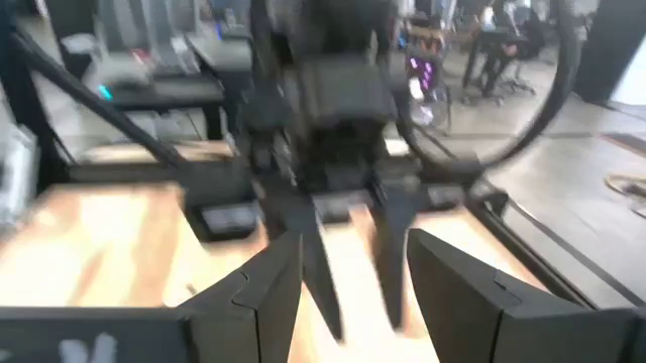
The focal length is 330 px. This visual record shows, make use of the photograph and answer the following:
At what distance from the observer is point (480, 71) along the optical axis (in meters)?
4.466

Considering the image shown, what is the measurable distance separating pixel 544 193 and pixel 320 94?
115.11 inches

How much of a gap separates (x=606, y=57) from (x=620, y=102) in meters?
0.638

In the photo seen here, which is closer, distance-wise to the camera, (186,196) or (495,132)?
(186,196)

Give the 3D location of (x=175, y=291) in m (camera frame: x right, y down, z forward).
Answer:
(-0.179, 0.132, 0.393)

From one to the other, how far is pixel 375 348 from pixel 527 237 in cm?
205.8

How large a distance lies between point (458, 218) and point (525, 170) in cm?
273.0

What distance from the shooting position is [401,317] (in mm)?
170

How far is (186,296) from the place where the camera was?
38.8cm

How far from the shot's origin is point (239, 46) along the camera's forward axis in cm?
117.1

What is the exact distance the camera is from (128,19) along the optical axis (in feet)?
8.019

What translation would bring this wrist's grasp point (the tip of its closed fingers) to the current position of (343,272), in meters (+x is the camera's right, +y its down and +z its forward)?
(0.016, 0.103, 0.332)

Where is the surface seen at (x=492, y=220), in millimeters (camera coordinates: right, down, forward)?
(285, 65, 555)

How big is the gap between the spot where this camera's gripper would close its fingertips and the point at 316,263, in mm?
72

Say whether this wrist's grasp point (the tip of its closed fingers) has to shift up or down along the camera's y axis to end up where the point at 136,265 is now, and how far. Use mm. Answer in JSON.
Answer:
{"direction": "down", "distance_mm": 90}

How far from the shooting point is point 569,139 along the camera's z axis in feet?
11.751

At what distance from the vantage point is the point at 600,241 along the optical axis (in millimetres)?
2044

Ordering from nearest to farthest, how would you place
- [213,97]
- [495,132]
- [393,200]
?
[393,200], [213,97], [495,132]

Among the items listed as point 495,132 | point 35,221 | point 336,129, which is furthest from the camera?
point 495,132

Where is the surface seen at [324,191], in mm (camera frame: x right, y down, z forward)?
(0, 5, 205)

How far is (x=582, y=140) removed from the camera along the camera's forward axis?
3.604 meters

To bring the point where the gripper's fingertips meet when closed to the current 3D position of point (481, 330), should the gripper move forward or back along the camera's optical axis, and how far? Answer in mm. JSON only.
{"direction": "back", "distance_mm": 44}

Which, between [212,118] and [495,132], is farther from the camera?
[495,132]

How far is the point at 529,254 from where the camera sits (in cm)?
48.0

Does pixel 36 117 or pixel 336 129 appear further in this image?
pixel 36 117

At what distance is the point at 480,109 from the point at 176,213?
440.4cm

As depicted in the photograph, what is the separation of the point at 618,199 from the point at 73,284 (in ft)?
10.961
